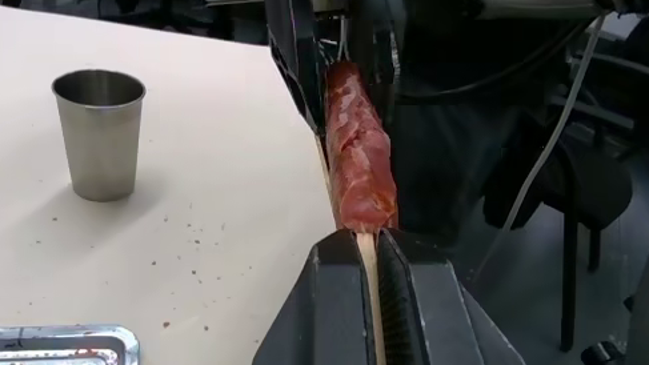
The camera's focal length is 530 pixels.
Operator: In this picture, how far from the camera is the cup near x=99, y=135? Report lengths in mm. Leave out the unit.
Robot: 345
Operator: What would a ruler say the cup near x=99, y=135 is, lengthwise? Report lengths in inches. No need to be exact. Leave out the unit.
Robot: 4
